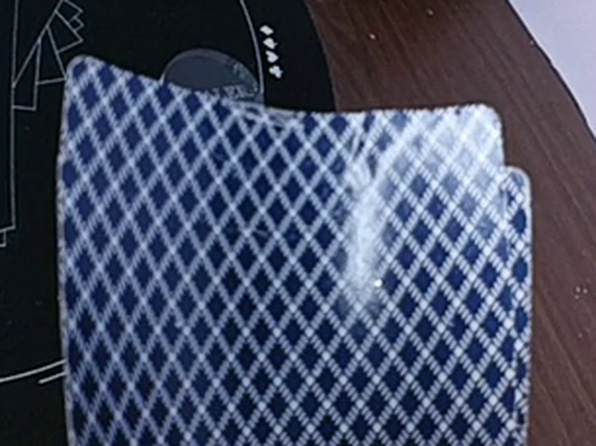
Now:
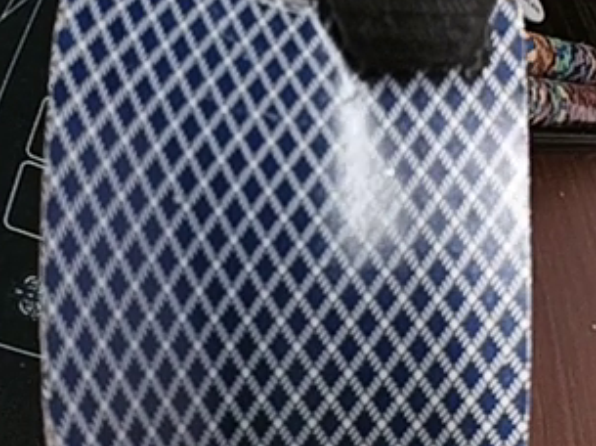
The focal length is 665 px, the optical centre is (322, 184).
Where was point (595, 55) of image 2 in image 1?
out of view
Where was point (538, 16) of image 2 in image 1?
out of view
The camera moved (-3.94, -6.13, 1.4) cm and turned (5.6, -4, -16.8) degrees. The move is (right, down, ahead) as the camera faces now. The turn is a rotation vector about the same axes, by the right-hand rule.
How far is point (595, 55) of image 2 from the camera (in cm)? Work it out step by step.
In image 1: out of view, so can't triangulate
Depth by eye ≈ 55.7 cm
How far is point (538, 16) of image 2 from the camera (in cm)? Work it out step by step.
In image 1: out of view, so can't triangulate
Depth by eye ≈ 59.2 cm
